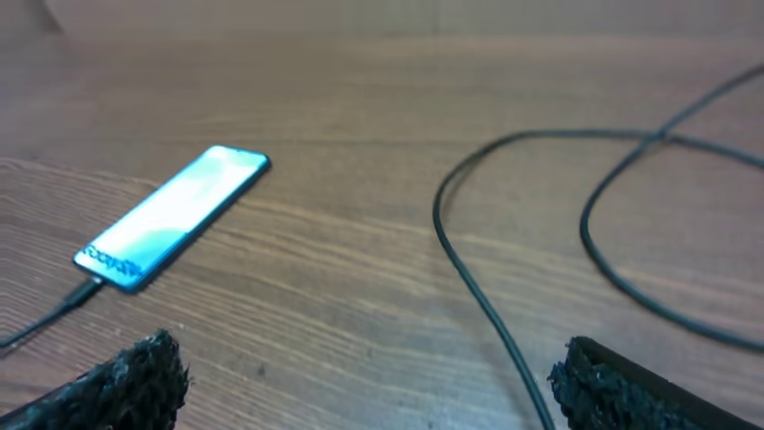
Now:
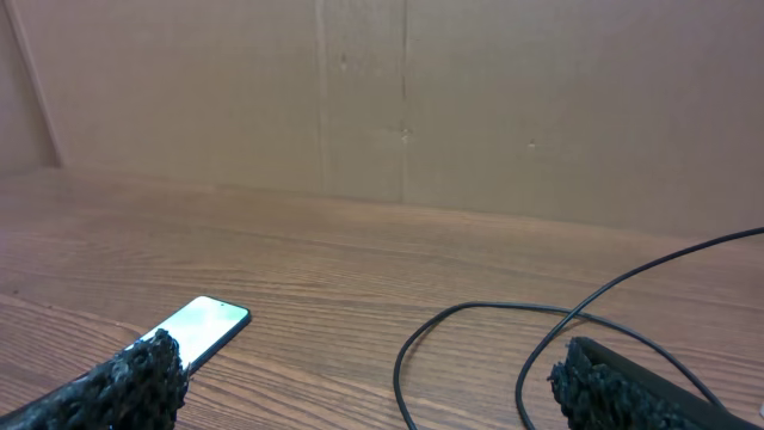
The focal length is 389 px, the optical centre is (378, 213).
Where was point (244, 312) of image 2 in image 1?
[262, 159]
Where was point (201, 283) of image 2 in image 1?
[216, 135]
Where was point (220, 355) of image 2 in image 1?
[240, 203]
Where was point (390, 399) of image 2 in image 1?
[431, 238]
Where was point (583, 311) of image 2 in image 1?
[666, 134]
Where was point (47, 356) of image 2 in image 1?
[71, 213]
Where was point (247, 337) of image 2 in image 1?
[268, 184]
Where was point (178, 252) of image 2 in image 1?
[189, 107]
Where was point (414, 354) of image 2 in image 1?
[457, 191]
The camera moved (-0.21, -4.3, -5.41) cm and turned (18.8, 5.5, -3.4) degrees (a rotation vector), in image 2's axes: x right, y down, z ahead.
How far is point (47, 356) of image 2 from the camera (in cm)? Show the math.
Match in image 1: (71, 213)
Lens distortion: small
With the camera's turn undone = (71, 213) rotated by (-18.8, -5.5, 3.4) degrees = (-17, 329)
Disparity in x = -17 - 47 = -64 px
Pixels from centre = -17 - 378 = -395 px
Depth = (focal length * move right - pixels from centre * move ahead) / disparity = (389 * (-0.21) - (-395) * (-5.41)) / (-64) = (-81.69 - 2136.95) / (-64) = -2218.64 / (-64) = 34.7 cm
